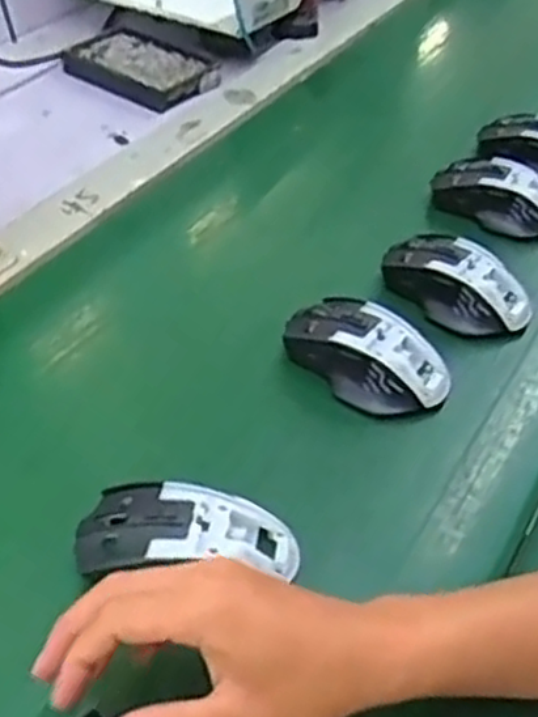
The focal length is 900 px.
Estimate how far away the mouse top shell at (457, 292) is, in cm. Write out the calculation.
Opposite edges: (394, 245), (523, 331)
Actual size ≈ 11.6 cm
Size in pixels = sqrt((523 - 394)^2 + (331 - 245)^2) = 155 px
Depth = focal length * actual size / size in pixels = 900 * 11.6 / 155 = 67.4 cm
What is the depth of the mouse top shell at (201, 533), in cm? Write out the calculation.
Opposite edges: (73, 541), (298, 543)
Actual size ≈ 12.0 cm
Size in pixels = sqrt((298 - 73)^2 + (543 - 541)^2) = 225 px
Depth = focal length * actual size / size in pixels = 900 * 12.0 / 225 = 48.0 cm
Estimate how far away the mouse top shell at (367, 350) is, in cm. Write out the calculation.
Opposite edges: (307, 306), (434, 410)
Actual size ≈ 11.0 cm
Size in pixels = sqrt((434 - 307)^2 + (410 - 306)^2) = 164 px
Depth = focal length * actual size / size in pixels = 900 * 11.0 / 164 = 60.4 cm
